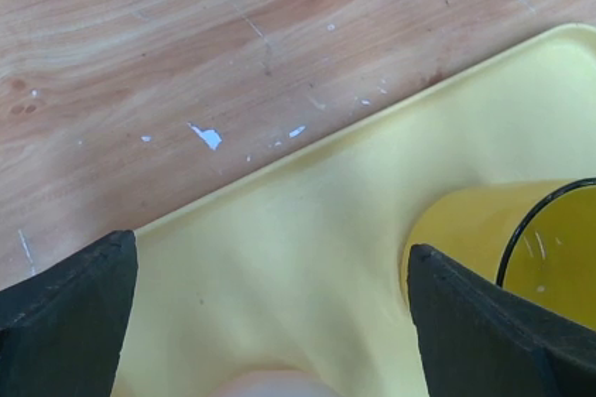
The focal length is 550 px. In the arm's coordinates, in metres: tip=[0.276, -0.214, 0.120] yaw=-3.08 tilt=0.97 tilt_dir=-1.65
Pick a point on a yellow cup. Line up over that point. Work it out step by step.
Yellow cup: pixel (592, 249)
Where the gripper would land: (225, 240)
Error right in the image ≈ 0.159 m
Error up in the image ≈ -0.001 m
Image right, in the arm's axes = (cos(yaw), sin(yaw)) = (cos(-3.08), sin(-3.08)) = (-0.998, -0.062)
Image up, in the arm's axes = (-sin(yaw), cos(yaw)) = (0.062, -0.998)
Move = error right × image right + error up × image up = 0.159 × (-0.998, -0.062) + (-0.001) × (0.062, -0.998) = (-0.159, -0.009) m
New position = tip + move = (0.276, -0.214) + (-0.159, -0.009) = (0.117, -0.223) m
Distance to move = √((-0.159)² + (-0.009)²) = 0.159 m
Lined up before moving (within 0.02 m)? 0.159 ≥ 0.02, so no
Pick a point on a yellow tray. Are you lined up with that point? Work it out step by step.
Yellow tray: pixel (274, 270)
Where the gripper would land: (225, 240)
Error right in the image ≈ 0.023 m
Error up in the image ≈ -0.013 m
Image right, in the arm's axes = (cos(yaw), sin(yaw)) = (cos(-3.08), sin(-3.08)) = (-0.998, -0.062)
Image up, in the arm's axes = (-sin(yaw), cos(yaw)) = (0.062, -0.998)
Move = error right × image right + error up × image up = 0.023 × (-0.998, -0.062) + (-0.013) × (0.062, -0.998) = (-0.024, 0.012) m
New position = tip + move = (0.276, -0.214) + (-0.024, 0.012) = (0.252, -0.202) m
Distance to move = √((-0.024)² + 0.012²) = 0.027 m
Lined up (within 0.02 m)? 0.027 ≥ 0.02, so no
